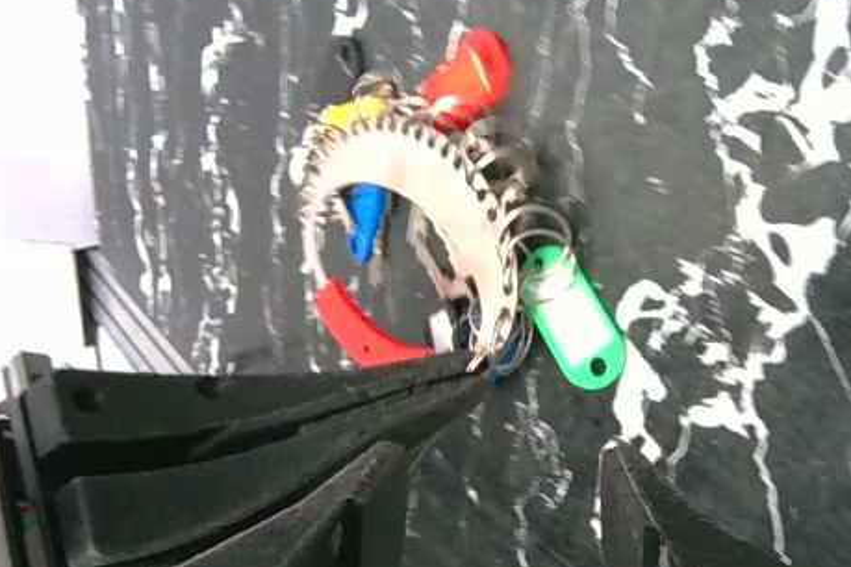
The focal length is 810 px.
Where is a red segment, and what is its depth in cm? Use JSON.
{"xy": [471, 78], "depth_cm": 26.3}
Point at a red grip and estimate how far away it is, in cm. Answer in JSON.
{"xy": [362, 340], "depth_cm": 32.0}
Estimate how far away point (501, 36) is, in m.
0.26
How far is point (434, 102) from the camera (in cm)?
27.5
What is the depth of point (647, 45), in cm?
21.6
